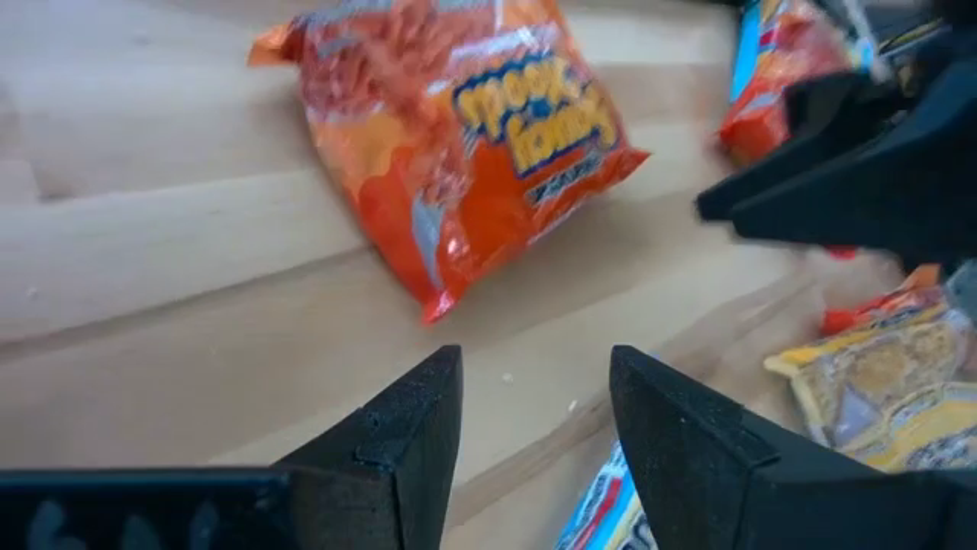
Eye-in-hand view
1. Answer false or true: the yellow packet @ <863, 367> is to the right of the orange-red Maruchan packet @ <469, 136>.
true
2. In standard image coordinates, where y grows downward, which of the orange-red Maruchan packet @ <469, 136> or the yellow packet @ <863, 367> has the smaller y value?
the orange-red Maruchan packet
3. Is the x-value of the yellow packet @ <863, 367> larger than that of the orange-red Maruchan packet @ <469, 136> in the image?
yes
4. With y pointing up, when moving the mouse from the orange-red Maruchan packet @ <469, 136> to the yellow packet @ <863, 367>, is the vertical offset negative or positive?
negative
